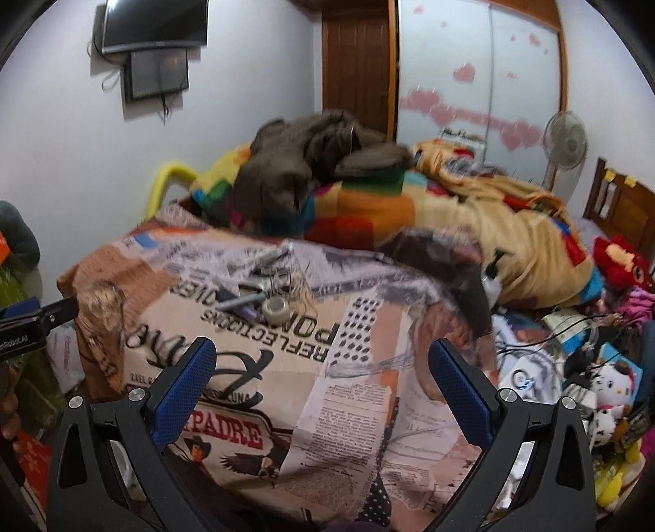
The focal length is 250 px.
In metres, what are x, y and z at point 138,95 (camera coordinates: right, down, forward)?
(-0.897, -0.868, 0.771)

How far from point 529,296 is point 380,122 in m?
2.544

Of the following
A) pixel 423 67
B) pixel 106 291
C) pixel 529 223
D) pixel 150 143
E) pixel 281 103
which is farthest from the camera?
pixel 281 103

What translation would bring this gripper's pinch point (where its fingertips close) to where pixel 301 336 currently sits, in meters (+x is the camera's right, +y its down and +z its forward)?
(-0.027, 0.054, 0.212)

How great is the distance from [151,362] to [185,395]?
0.344 meters

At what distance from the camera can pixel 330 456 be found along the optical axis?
0.217 metres

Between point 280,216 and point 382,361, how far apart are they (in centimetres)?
37.8

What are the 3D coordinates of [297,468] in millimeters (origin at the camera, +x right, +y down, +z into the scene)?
(-25, 223, 220)

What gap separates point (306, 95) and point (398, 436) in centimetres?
294.7

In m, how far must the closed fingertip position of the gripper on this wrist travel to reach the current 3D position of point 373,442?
0.182

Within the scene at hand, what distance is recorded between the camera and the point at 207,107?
1.287 m

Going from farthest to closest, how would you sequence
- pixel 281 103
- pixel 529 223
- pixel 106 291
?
pixel 281 103 → pixel 529 223 → pixel 106 291

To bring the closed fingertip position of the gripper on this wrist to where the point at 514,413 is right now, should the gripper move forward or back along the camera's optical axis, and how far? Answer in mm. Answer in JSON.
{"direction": "back", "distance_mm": 75}

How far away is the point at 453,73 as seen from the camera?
51.58 inches

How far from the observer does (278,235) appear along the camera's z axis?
0.648 meters

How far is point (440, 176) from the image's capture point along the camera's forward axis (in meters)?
0.622

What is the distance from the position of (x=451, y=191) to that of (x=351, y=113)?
237.2 centimetres

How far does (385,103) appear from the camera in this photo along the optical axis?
86.39 inches

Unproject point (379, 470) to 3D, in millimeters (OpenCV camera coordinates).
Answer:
(66, 222, 210)

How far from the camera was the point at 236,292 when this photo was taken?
40.9 cm

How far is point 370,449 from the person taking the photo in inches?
8.46

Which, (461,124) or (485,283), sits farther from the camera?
(461,124)

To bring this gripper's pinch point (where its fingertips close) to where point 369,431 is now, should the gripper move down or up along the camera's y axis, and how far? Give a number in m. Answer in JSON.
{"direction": "down", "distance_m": 0.137}

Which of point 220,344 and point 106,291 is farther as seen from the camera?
point 106,291

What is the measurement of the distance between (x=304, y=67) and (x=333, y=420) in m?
2.954

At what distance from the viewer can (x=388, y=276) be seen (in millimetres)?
440
